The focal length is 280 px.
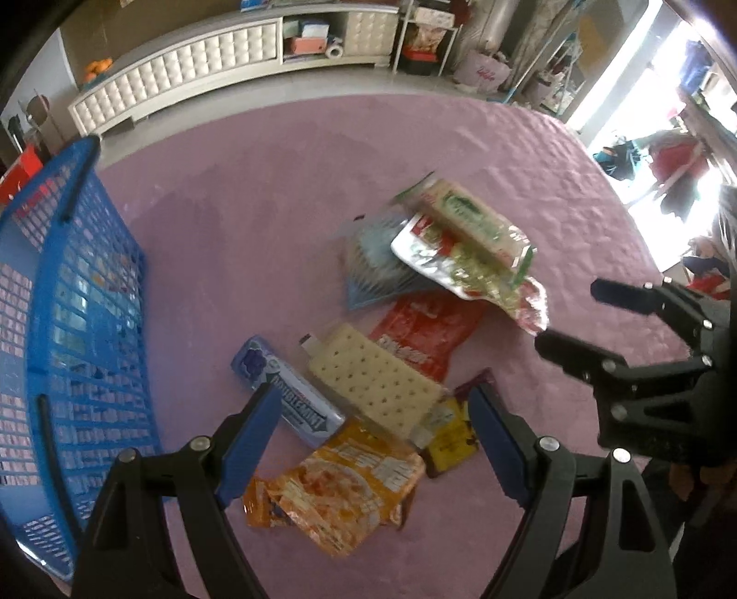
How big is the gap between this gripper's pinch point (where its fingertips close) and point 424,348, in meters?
0.070

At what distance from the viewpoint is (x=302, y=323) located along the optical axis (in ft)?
0.613

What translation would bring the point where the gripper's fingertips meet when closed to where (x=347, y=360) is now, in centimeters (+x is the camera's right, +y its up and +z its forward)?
(-1.5, 0.4, 4.0)

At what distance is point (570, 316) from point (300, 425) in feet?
0.822

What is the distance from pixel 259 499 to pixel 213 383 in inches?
3.22

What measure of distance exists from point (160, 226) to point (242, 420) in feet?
0.717

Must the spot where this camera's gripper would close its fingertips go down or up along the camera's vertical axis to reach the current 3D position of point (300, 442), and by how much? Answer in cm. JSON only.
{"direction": "down", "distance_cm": 5.0}

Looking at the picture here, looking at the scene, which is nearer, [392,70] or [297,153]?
[297,153]

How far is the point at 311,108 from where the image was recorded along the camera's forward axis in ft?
0.895

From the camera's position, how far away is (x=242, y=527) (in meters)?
0.132

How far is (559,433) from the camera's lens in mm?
183

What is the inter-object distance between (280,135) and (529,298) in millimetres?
292

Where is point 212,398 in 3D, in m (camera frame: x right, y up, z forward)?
(-0.107, -0.060, 0.160)

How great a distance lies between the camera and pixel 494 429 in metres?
0.084

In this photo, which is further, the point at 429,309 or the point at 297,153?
the point at 297,153

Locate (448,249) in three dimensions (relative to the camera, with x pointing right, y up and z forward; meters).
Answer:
(0.058, 0.045, 0.207)

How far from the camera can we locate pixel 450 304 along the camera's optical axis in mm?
204

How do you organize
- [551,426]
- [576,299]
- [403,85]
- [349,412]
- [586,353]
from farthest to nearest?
1. [403,85]
2. [576,299]
3. [551,426]
4. [349,412]
5. [586,353]

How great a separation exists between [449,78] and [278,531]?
6.319 ft

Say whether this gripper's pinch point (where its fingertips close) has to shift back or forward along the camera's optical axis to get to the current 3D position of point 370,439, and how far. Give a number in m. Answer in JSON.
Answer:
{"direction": "forward", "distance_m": 0.031}

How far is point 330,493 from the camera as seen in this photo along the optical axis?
13.6cm

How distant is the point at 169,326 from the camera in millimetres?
170

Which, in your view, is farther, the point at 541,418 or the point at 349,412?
the point at 541,418

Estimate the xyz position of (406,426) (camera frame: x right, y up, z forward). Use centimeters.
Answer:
(2.0, -6.9, 15.4)

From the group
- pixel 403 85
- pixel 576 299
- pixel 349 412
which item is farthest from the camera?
pixel 403 85

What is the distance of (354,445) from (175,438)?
0.126 m

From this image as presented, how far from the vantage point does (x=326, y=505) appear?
0.431 feet
